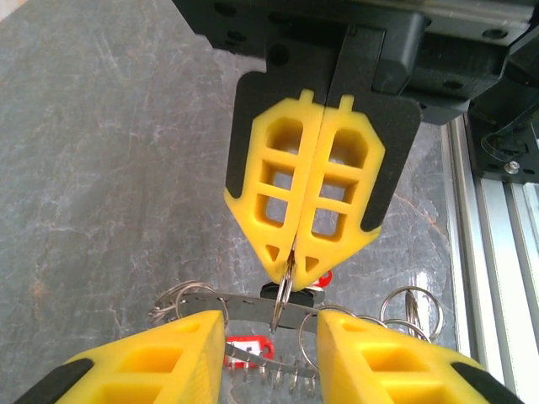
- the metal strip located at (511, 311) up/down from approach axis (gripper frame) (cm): 13 down
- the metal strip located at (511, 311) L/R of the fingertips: right
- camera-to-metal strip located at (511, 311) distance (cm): 28
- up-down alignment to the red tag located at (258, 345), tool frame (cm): 14 down
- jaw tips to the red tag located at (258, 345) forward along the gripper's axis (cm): 12
